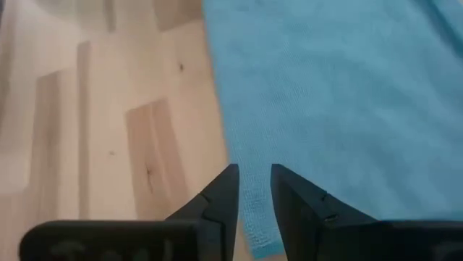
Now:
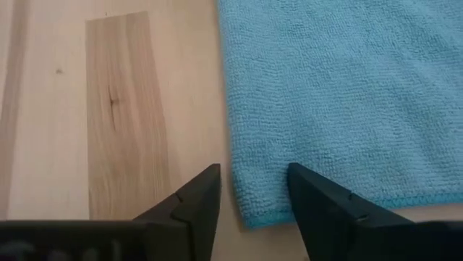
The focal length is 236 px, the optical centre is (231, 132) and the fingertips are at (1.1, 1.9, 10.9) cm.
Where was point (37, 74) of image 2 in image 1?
[99, 157]
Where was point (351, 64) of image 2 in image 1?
[325, 119]
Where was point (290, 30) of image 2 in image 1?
[273, 97]
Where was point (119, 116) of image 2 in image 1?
[154, 182]
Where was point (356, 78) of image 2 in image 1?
[330, 130]
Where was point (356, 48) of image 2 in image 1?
[328, 104]
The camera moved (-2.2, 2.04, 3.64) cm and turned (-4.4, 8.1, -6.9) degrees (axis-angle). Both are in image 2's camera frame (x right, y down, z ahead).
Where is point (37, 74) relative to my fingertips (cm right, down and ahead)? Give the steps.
Same point in image 1: (99, 157)
Lens distortion: small
Without the rotation = (99, 157) rotated by (4.4, -8.1, 6.9) degrees = (50, 121)
Disparity in y = 121 - 74 = 47 px
Pixels from centre = 121 - 132 = -11 px
Depth = (focal length * move down - pixels from centre * move ahead) / disparity = (236 * 2.04 - (-11) * 3.64) / 47 = (481.44 - (-40.04)) / 47 = 521.48 / 47 = 11.1 cm
Right of the camera: about -9.3 cm
Down from the camera: about -2.8 cm
From the fingertips = (right, down, depth) - fingertips = (-9.3, -2.8, 11.1) - (1.1, 1.9, 10.9) = (-10.4, -4.7, 0.2) cm
Would closing now pinch that exact spot? no
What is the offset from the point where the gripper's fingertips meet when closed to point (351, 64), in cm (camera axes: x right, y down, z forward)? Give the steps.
Same point in image 1: (325, 119)
Lens distortion: small
Without the rotation = (325, 119) rotated by (4.4, -8.1, 6.9) degrees = (291, 111)
Disparity in x = 291 - 351 = -60 px
Pixels from centre = 291 - 231 = 60 px
Depth = (focal length * move right - pixels from centre * move ahead) / disparity = (236 * (-2.2) - 60 * 3.64) / (-60) = (-519.2 - 218.4) / (-60) = -737.6 / (-60) = 12.3 cm
Right of the camera = (x - centre x) * depth / focal length = (351 - 231) * 12.3 / 236 = 6.3 cm
Down from the camera = (y - centre y) * depth / focal length = (64 - 132) * 12.3 / 236 = -3.5 cm
From the fingertips = (right, down, depth) - fingertips = (6.3, -3.5, 12.3) - (1.1, 1.9, 10.9) = (5.2, -5.4, 1.4) cm
Would closing now pinch that exact spot? no
